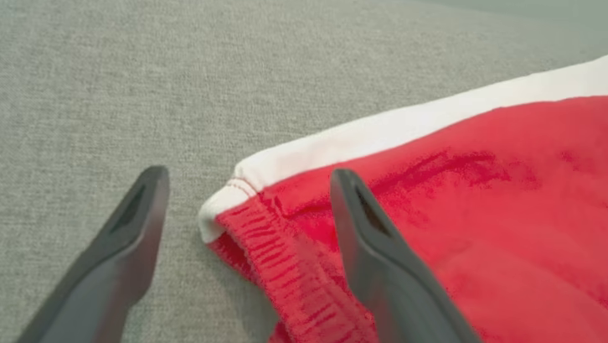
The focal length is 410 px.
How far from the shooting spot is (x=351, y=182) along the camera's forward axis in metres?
0.102

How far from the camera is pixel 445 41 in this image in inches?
10.84

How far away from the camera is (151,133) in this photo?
0.153 meters

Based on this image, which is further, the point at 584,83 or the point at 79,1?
the point at 584,83

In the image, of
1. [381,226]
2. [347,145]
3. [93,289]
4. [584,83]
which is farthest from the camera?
[584,83]

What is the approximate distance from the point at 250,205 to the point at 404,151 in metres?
0.075

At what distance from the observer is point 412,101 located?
0.216 m

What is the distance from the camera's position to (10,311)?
4.04 inches

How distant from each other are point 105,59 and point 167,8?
0.057 meters

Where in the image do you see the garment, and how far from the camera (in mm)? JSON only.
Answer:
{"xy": [533, 231], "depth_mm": 177}

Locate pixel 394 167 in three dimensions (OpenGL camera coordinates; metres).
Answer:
(0.034, 0.002, -0.166)

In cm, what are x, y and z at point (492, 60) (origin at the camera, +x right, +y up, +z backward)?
(11.5, 6.9, -27.4)

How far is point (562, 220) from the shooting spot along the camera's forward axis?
18.9cm

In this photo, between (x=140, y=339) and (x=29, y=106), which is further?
(x=29, y=106)

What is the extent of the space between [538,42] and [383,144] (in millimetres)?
218

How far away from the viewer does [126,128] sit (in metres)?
0.151

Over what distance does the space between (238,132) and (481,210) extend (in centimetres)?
10.2

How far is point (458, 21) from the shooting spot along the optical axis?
31.2cm
